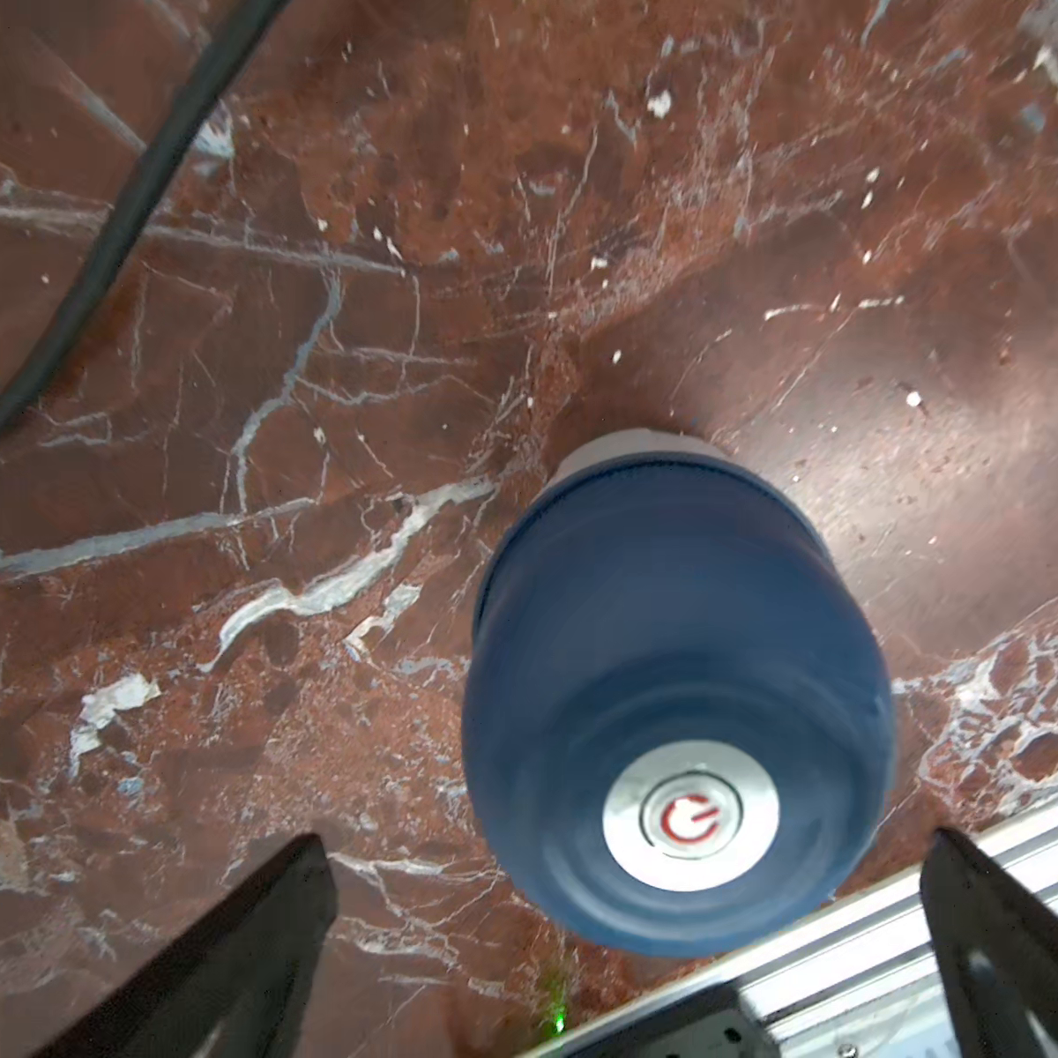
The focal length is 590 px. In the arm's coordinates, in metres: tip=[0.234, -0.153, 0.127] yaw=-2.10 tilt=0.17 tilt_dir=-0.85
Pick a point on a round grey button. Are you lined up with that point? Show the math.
Round grey button: pixel (687, 817)
Spot straight below the gripper: (618, 841)
Error right in the picture ≈ 0.012 m
Error up in the picture ≈ 0.003 m
Picture right, in the arm's axes = (cos(yaw), sin(yaw)) = (cos(-2.10), sin(-2.10)) = (-0.505, -0.863)
Picture up, in the arm's axes = (-sin(yaw), cos(yaw)) = (0.863, -0.505)
Move = error right × picture right + error up × picture up = 0.012 × (-0.505, -0.863) + 0.003 × (0.863, -0.505) = (-0.003, -0.012) m
New position = tip + move = (0.234, -0.153) + (-0.003, -0.012) = (0.231, -0.165) m
Length of the move = √((-0.003)² + (-0.012)²) = 0.012 m
Lined up (within 0.02 m)? 0.012 < 0.02, so yes
